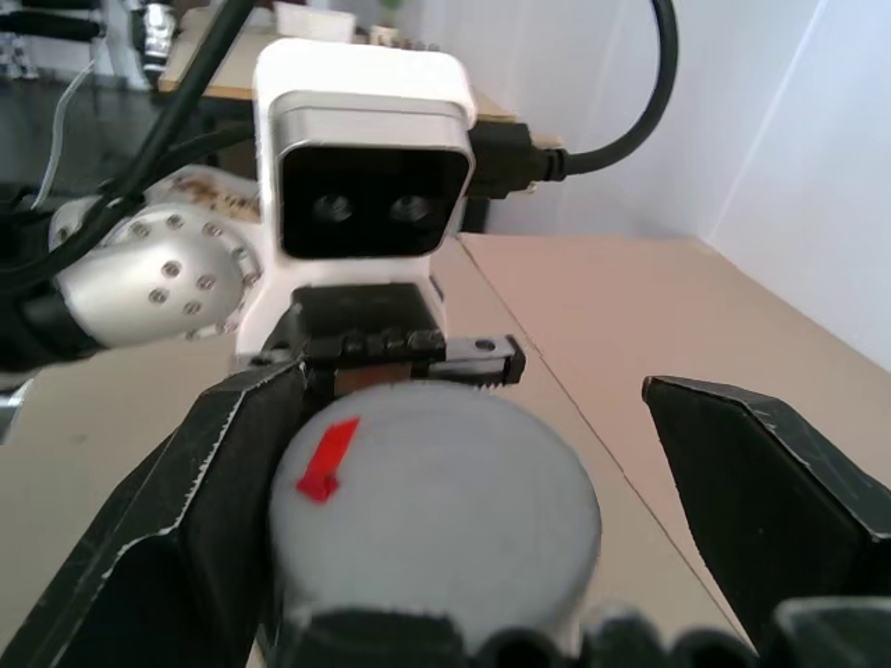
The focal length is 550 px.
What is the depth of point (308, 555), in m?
0.066
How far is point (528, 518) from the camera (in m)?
0.075
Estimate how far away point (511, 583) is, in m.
0.066
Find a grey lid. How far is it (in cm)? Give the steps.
Position in the image: (462, 514)
Opposite edges: (276, 478), (598, 543)
Apparent size = sqrt((598 - 276)^2 + (543 - 478)^2) = 328 px
Actual size ≈ 4.7 cm
Depth = focal length * actual size / apparent size = 550 * 4.7 / 328 = 7.9 cm
